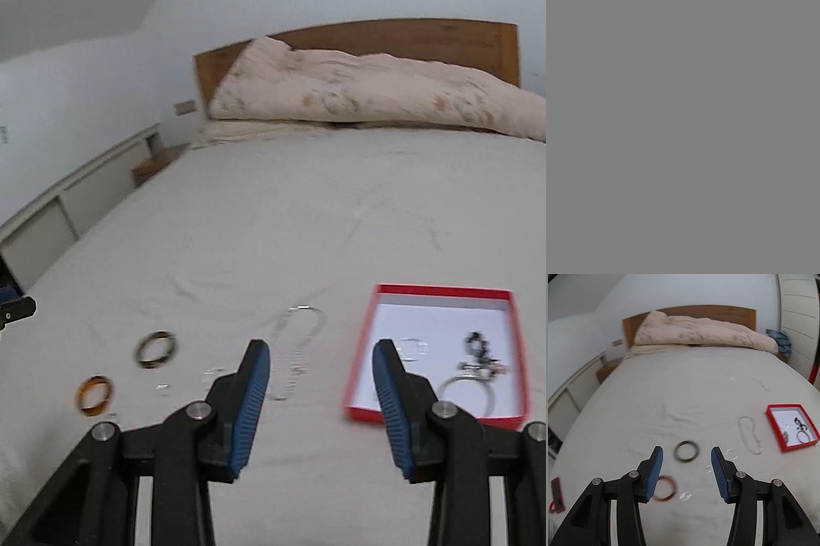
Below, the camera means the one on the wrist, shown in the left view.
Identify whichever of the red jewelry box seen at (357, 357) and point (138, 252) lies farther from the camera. It would be point (138, 252).
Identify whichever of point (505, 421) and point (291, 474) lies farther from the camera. It would be point (291, 474).
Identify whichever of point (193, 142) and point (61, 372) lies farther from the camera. It would be point (193, 142).
